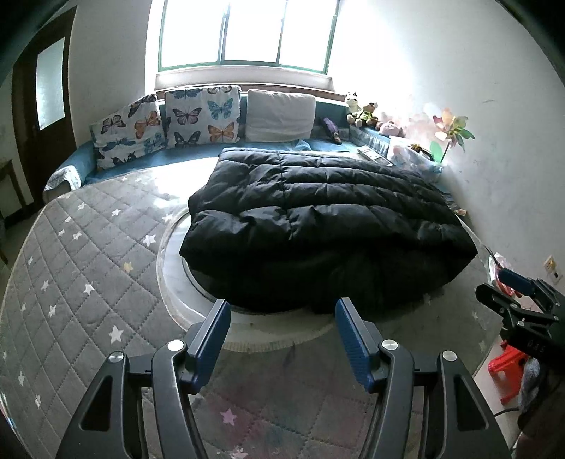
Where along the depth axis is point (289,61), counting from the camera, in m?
It's about 2.507 m away.
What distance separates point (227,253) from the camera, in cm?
Around 20.6 cm.
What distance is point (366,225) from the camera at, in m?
0.221 m, roughly.
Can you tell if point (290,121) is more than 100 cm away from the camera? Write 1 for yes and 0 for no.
1
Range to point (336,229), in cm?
Looks like 21.8 cm.
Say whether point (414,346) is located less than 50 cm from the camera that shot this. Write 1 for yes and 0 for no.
1
